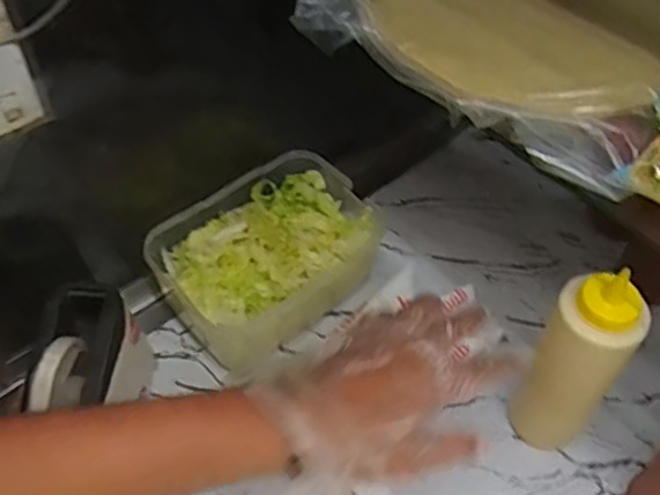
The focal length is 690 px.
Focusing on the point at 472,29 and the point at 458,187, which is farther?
the point at 458,187

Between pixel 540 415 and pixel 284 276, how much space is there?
0.773 feet

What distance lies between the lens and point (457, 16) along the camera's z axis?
0.500m

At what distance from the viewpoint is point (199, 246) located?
621 mm

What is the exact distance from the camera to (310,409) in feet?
1.306

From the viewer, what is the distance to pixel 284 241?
61.3 cm

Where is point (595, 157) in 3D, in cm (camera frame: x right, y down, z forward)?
(15.5, -5.2, 40.2)

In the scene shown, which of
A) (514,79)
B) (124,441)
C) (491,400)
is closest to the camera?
(124,441)

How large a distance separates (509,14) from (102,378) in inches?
16.16

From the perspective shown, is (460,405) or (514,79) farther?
(460,405)

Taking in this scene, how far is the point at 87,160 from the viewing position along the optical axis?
729 millimetres

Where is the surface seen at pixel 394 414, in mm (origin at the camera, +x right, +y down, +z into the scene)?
(38, 99, 409)

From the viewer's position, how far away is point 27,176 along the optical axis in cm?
72.6

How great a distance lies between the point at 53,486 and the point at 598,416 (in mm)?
444

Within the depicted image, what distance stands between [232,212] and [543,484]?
356 millimetres

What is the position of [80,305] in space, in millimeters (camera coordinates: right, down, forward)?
(-203, 47, 560)

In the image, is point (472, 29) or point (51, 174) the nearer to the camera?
point (472, 29)

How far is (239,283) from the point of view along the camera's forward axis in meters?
0.588

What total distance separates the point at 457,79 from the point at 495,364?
0.623 ft

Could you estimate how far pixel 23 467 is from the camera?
1.132ft

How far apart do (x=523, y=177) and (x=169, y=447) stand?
53.6 cm

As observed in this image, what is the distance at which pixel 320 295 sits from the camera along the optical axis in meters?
0.589

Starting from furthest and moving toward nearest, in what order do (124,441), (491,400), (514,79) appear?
1. (491,400)
2. (514,79)
3. (124,441)
